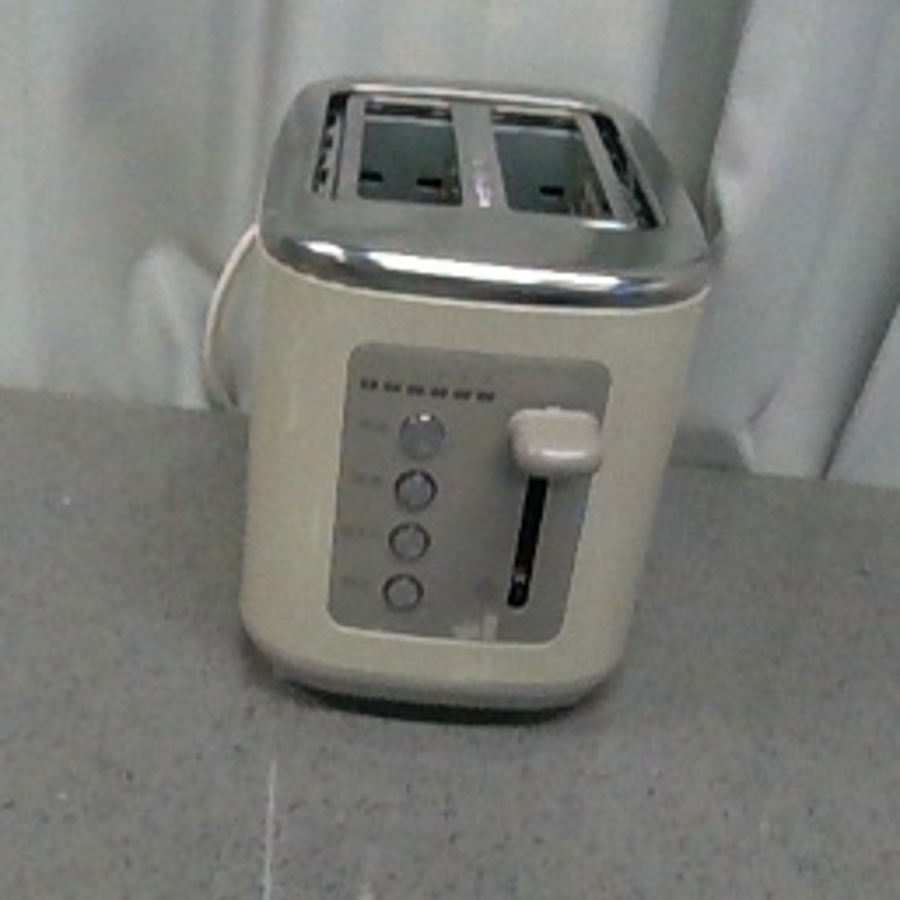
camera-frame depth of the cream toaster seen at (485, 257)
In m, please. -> 0.436 m
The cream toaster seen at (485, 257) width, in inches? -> 5.6 in
